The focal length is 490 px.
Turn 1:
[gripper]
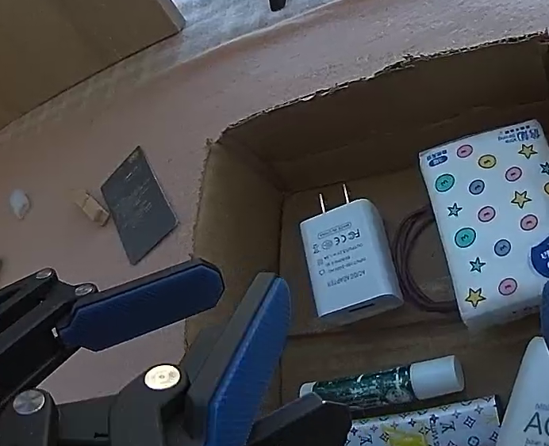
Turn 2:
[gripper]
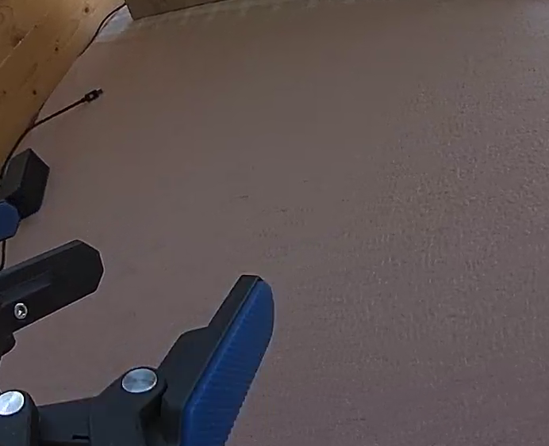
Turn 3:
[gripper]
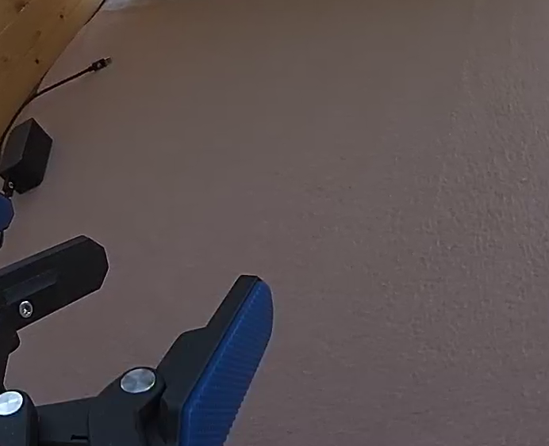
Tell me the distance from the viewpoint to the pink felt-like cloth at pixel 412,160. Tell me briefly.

Depth: 31.5 centimetres.

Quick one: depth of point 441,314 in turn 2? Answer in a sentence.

The camera is 27.0 centimetres from point 441,314 in turn 2.

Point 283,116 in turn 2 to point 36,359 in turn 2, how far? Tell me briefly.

roughly 31.6 centimetres

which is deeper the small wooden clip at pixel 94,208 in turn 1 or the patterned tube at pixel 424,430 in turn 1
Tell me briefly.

the small wooden clip

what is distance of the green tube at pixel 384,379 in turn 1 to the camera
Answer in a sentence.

Its depth is about 19.1 centimetres.

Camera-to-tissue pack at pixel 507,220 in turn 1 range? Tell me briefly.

16.5 centimetres or so.

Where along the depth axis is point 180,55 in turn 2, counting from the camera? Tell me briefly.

55.9 centimetres or so.

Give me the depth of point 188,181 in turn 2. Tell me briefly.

About 42.6 centimetres from the camera.

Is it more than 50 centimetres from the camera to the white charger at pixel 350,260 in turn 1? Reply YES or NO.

NO

